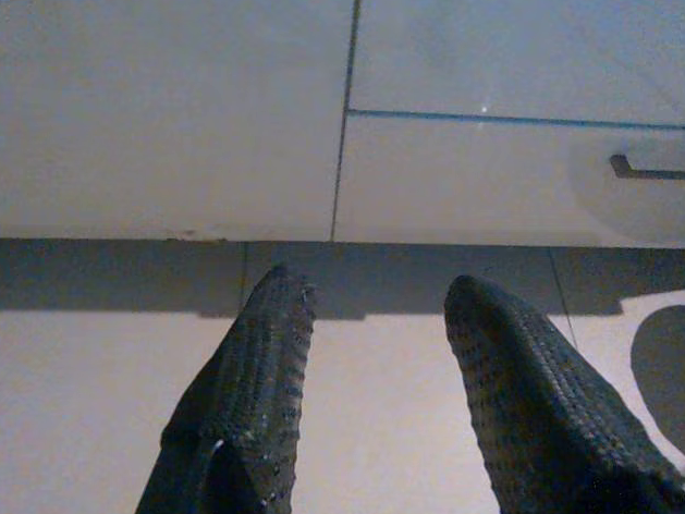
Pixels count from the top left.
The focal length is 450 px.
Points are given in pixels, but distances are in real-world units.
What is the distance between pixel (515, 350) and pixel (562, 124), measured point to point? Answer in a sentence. It comes to 52.4 centimetres.
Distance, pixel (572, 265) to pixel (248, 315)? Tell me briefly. Just about 87.1 centimetres.
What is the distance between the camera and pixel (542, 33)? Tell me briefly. Estimated at 40.8 centimetres.
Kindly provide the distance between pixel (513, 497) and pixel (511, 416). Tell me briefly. About 1.2 centimetres apart.
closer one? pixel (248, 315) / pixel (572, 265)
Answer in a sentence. That's pixel (248, 315).
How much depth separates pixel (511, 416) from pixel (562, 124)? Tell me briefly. Close to 44.3 centimetres.
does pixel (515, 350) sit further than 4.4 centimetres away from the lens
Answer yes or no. yes
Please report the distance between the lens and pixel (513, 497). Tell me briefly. 6.8 centimetres.
